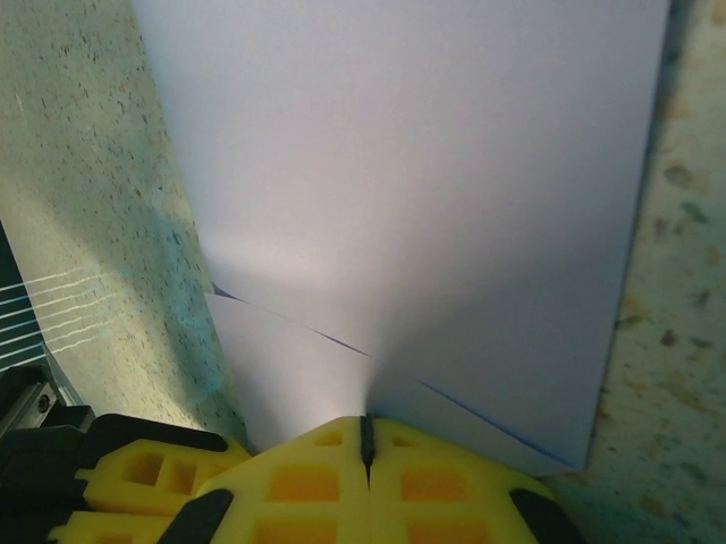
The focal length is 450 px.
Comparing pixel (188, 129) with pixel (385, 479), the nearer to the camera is pixel (385, 479).
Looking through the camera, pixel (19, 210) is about 383 millimetres away.
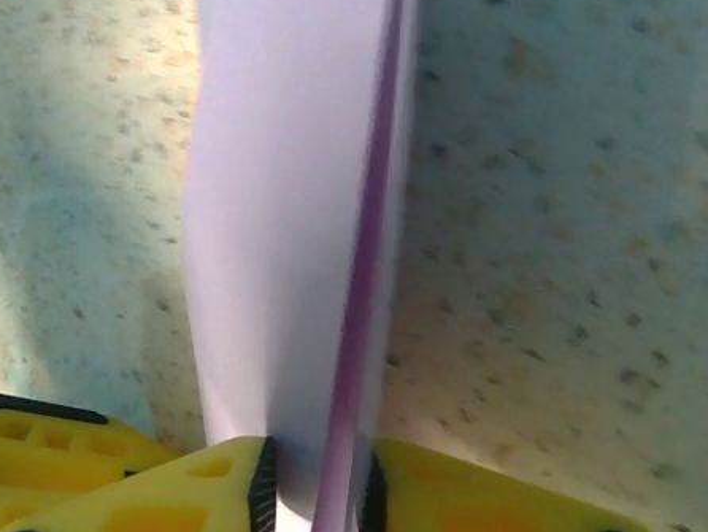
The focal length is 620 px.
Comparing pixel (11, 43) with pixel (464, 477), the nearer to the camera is pixel (464, 477).
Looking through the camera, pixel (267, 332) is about 110 millimetres away.
